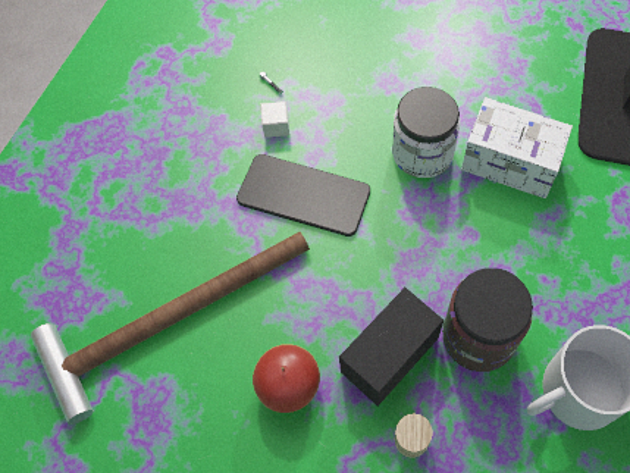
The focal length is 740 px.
Looking at this photo, is the box at (391, 345) or the phone at (304, 194) farther from where the picture was taken? phone
What is the direct line distance between the box at (391, 345) and the jar at (425, 131) (millimetres)? 252
What's the depth of the spot at pixel (574, 423) in this frame (millimetres)? 784
